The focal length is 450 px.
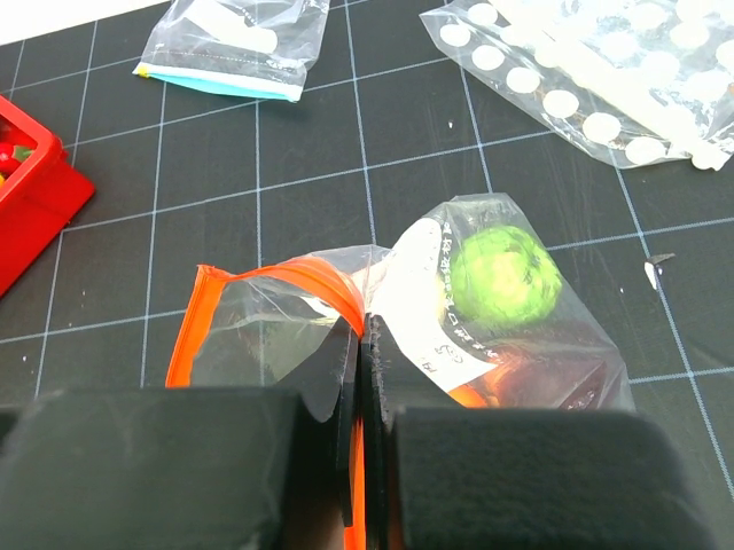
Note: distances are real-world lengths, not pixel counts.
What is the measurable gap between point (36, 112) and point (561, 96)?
577 mm

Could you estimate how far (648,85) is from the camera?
0.376 meters

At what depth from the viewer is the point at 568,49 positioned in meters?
0.403

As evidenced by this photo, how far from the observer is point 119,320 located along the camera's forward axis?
40.5 centimetres

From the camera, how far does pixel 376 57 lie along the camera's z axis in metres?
0.455

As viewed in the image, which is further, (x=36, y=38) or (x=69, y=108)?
(x=36, y=38)

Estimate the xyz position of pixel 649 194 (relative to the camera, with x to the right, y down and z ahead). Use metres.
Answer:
(0.224, -0.064, 0.355)

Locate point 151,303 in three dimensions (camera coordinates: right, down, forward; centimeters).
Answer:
(-19.6, 2.6, 40.5)

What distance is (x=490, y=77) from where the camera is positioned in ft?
1.356

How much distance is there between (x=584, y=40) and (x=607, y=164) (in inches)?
4.94

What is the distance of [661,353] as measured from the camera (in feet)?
1.034

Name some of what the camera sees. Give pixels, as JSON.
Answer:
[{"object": "zipper", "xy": [304, 275]}]

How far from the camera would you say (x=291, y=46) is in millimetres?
456

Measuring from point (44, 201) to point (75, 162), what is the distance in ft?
0.290

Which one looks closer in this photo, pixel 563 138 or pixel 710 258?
pixel 710 258

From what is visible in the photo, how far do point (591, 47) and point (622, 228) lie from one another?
176mm

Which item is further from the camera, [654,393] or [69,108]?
[69,108]

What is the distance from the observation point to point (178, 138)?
1.533ft
